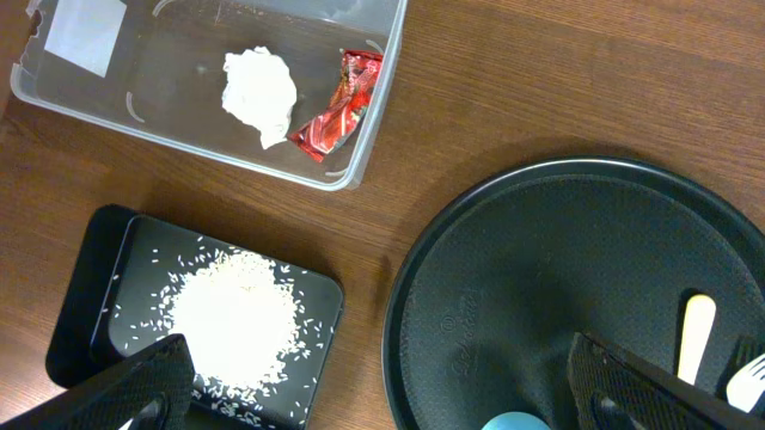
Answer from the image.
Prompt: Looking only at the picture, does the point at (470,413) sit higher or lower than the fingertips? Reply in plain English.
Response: In the picture, the point at (470,413) appears lower than the fingertips.

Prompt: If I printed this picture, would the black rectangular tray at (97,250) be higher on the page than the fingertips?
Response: Yes.

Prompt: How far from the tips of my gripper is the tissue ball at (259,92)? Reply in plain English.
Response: Distance from the claw tips to the tissue ball at (259,92) is estimated at 0.354 meters.

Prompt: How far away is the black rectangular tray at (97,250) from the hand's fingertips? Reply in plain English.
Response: The distance separating the black rectangular tray at (97,250) from the fingertips is 0.426 meters.

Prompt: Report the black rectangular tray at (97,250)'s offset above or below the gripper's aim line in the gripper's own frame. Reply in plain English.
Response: For the arm to point straight at the black rectangular tray at (97,250), its up/down shift in the gripper's own frame is 0.136 meters down.

